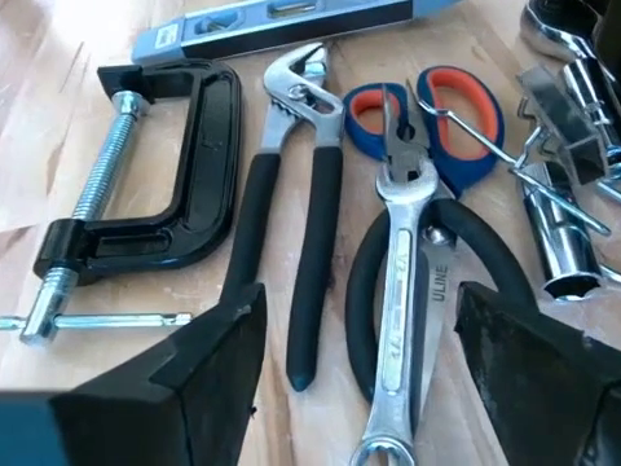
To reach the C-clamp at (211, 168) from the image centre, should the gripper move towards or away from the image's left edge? Towards
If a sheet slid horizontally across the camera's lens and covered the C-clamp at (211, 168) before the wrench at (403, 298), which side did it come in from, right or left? Left
